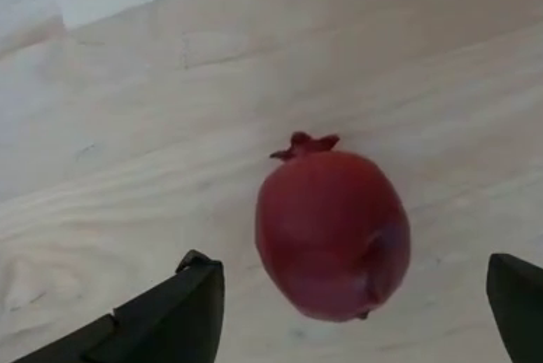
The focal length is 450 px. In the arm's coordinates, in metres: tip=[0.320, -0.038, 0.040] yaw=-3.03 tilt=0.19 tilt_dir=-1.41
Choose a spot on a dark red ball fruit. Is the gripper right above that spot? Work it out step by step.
Dark red ball fruit: at (330, 231)
Going straight down, the gripper lands at: (351, 256)
Gap right in the image ≈ -0.005 m
Gap up in the image ≈ 0.006 m
Image right, in the arm's axes = (cos(yaw), sin(yaw)) = (cos(-3.03), sin(-3.03)) = (-0.994, -0.111)
Image up, in the arm's axes = (-sin(yaw), cos(yaw)) = (0.111, -0.994)
Move = gap right · image right + gap up · image up = -0.005 · (-0.994, -0.111) + 0.006 · (0.111, -0.994) = (0.006, -0.005) m
Target = tip + move = (0.320, -0.038) + (0.006, -0.005) = (0.326, -0.043) m
Length of the move = √(0.006² + (-0.005)²) = 0.008 m
Lined up (within 0.02 m)? 0.008 < 0.02, so yes
